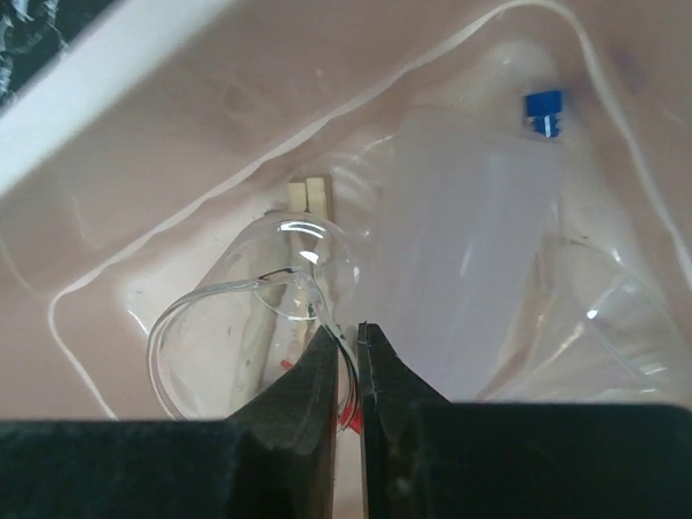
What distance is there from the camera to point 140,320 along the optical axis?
0.275 m

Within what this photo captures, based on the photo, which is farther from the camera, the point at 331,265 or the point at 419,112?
the point at 331,265

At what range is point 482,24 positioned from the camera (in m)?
0.190

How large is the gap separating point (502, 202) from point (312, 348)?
0.383 feet

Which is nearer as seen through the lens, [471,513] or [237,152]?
[471,513]

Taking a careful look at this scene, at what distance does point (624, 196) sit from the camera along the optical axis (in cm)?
19.6

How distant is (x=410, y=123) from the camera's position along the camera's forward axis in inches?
8.12

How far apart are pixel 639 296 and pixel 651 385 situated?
1.70 inches

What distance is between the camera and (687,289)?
0.659 ft

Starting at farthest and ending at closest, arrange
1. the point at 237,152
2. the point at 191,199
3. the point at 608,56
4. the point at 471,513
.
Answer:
1. the point at 191,199
2. the point at 237,152
3. the point at 608,56
4. the point at 471,513

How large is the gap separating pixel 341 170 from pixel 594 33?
0.110 m

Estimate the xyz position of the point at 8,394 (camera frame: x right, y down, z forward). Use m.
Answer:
(-0.142, 0.057, 0.209)

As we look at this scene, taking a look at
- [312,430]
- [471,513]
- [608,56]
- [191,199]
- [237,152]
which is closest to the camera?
[471,513]

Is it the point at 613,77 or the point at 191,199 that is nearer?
the point at 613,77

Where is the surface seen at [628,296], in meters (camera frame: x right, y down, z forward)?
(0.120, 0.016, 0.208)

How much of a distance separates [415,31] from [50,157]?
137mm

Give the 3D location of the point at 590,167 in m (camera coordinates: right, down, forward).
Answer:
(0.097, -0.036, 0.195)

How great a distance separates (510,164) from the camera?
0.195 metres

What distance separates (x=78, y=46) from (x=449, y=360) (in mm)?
184

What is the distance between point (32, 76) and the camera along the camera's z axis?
25.4cm

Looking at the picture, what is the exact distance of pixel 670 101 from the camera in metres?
0.182

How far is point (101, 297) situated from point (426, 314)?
172 mm

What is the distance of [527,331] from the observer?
0.735 feet
